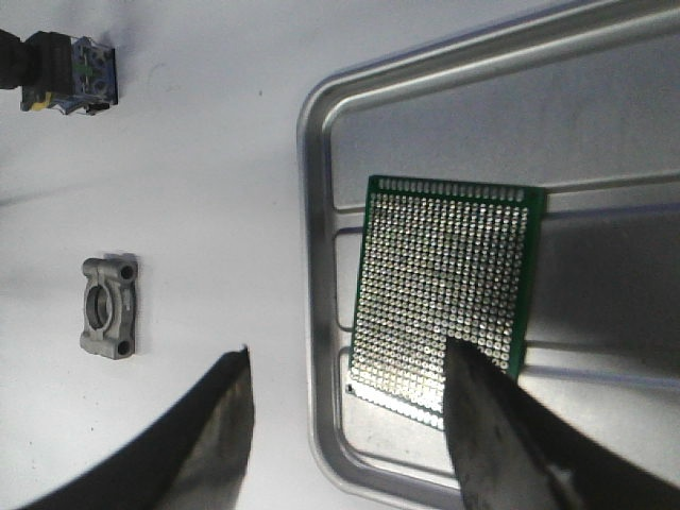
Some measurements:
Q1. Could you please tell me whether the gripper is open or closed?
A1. It is open.

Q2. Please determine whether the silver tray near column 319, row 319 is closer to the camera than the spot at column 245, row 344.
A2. Yep

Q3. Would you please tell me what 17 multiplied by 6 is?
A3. It is 102.

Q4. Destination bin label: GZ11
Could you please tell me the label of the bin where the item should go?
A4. GZ11

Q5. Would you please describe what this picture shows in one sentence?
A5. A green perforated circuit board lies in a silver metal tray on a white surface, with a grey metal clamp-like part and a small dark component to the left and two blurry dark gripper fingers in the foreground.

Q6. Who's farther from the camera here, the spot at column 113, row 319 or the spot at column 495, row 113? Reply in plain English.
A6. The spot at column 113, row 319 is deeper.

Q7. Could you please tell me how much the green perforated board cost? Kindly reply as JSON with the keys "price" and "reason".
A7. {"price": null, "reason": "The price can't be determined from the photo."}

